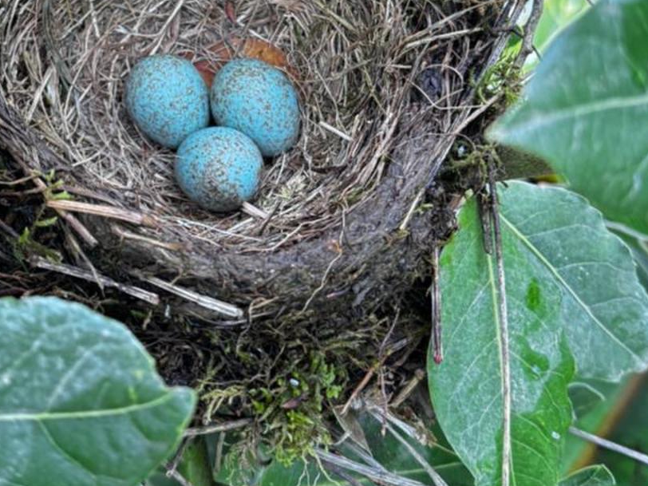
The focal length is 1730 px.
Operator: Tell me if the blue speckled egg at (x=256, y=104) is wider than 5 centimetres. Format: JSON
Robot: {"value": false}
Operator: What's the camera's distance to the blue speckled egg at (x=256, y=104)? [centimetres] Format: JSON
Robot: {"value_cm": 50.1}
